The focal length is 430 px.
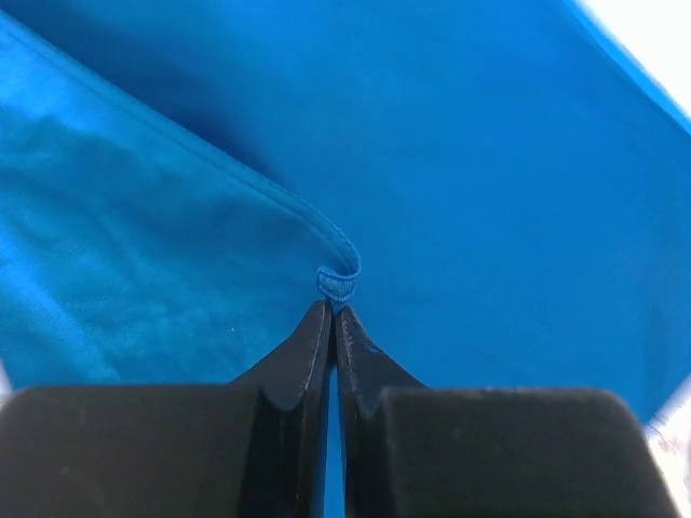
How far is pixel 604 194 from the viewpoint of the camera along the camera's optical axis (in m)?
0.231

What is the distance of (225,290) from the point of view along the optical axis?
19.8 centimetres

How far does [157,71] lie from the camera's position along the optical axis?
0.192m

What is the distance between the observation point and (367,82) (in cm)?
20.4

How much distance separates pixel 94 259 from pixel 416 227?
15.7 centimetres

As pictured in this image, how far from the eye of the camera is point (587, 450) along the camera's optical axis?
3.0 cm

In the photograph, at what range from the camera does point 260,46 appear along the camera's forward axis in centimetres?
19.6

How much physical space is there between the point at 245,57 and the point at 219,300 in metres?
0.114

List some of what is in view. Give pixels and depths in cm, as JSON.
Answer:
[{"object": "napkin", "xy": [337, 283], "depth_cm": 16.0}]

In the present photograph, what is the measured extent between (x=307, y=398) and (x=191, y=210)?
14.0 cm

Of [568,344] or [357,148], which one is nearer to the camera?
[357,148]

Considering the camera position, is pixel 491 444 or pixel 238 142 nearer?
pixel 491 444

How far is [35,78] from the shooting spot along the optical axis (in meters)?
0.176

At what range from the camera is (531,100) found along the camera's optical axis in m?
0.216

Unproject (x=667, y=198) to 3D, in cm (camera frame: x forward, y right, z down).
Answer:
(23.5, 18.6, -3.7)

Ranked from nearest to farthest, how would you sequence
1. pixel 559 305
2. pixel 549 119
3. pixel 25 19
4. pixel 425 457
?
pixel 425 457 < pixel 25 19 < pixel 549 119 < pixel 559 305

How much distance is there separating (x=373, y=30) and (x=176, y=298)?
15.7 centimetres

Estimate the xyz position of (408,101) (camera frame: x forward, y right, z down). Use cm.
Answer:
(20.9, 3.5, -8.0)
